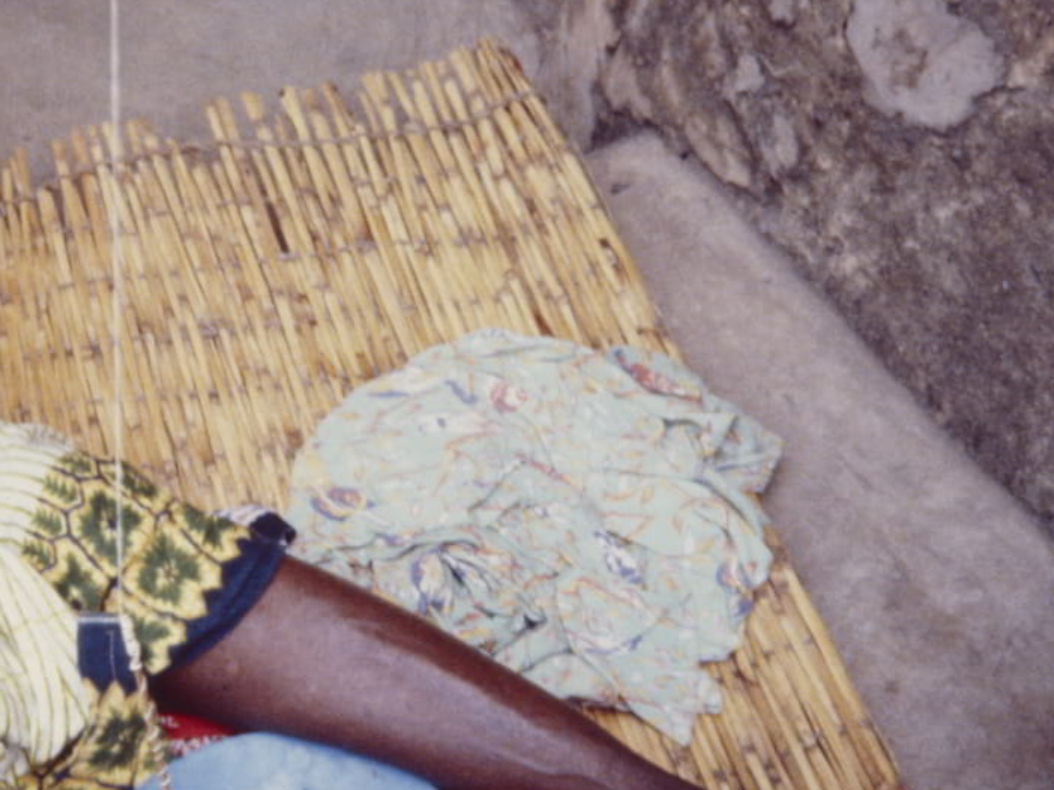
Q: Before I do anything, I need to know how wide the folded floral cloth at (550, 512) is. I need it in m. Leave out the unit.
A: 0.22
Q: Give an estimate of the overall length of the folded floral cloth at (550, 512). I need it in m. Leave out the unit.
A: 0.31
